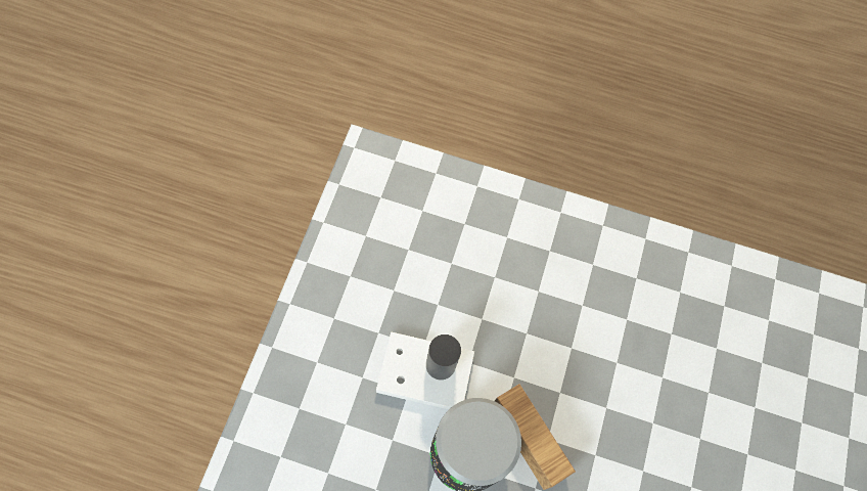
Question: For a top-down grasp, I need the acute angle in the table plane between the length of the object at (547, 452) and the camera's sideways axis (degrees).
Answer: 59

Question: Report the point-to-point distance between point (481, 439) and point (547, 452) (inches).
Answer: 4

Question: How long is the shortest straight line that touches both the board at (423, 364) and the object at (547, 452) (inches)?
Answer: 1

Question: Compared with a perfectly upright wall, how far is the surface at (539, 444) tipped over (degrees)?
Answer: 90

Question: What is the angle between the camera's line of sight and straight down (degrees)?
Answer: 22

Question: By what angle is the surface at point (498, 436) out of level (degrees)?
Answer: 0

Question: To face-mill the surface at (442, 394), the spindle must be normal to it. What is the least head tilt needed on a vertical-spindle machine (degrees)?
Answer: 0

